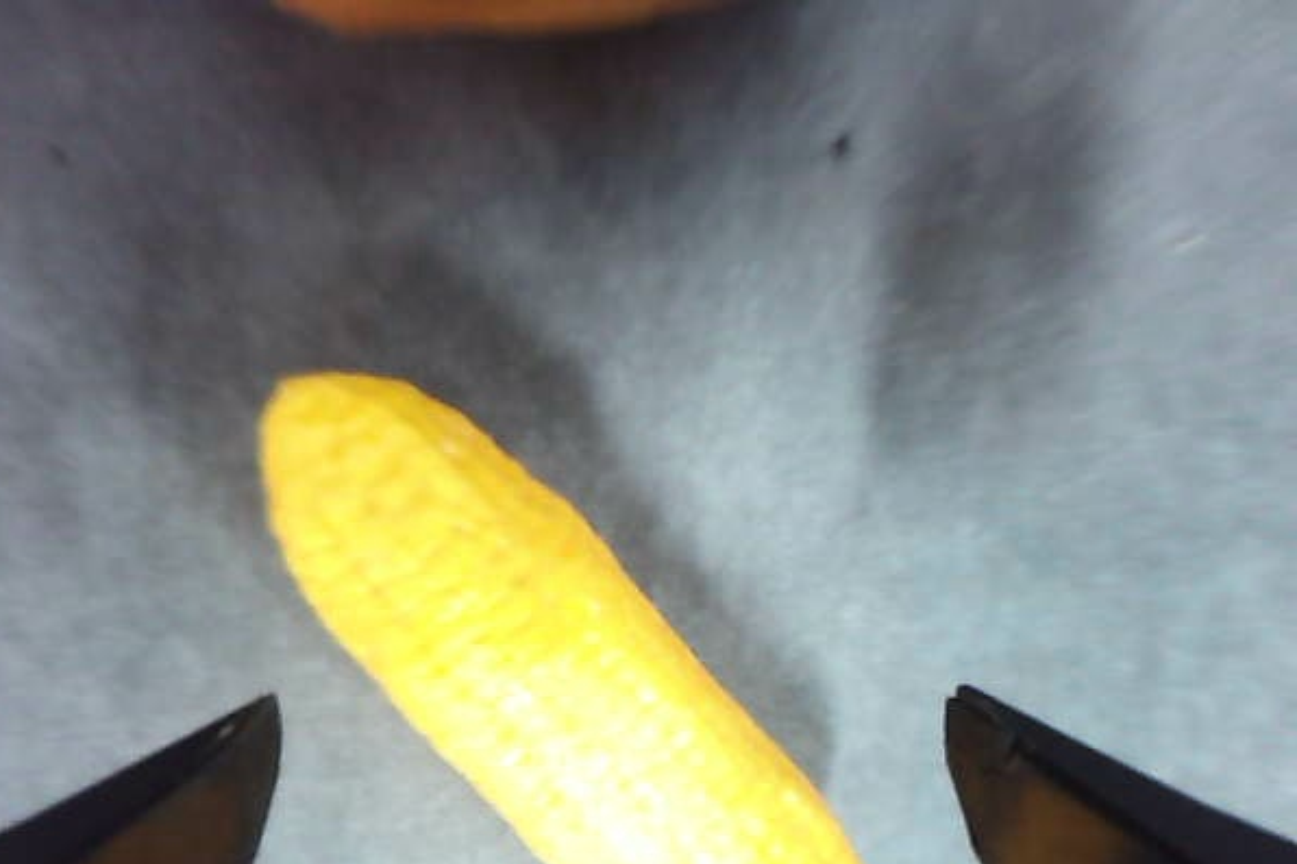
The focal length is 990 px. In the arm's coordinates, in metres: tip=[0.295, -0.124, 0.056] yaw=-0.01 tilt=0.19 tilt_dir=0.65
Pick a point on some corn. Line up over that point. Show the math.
Corn: pixel (560, 697)
Where the gripper would land: (606, 694)
Error right in the image ~ -0.007 m
Error up in the image ~ 0.000 m
Image right, in the arm's axes = (cos(yaw), sin(yaw)) = (cos(-0.01), sin(-0.01)) = (1.000, -0.010)
Image up, in the arm's axes = (-sin(yaw), cos(yaw)) = (0.010, 1.000)
Move = error right * image right + error up * image up = -0.007 * (1.000, -0.010) + 0.000 * (0.010, 1.000) = (-0.007, 0.000) m
Goal = tip + move = (0.295, -0.124) + (-0.007, 0.000) = (0.288, -0.124) m
Distance to move = sqrt((-0.007)**2 + 0.000**2) = 0.007 m
Lined up already (within 0.02 m)? 0.007 < 0.02, so yes
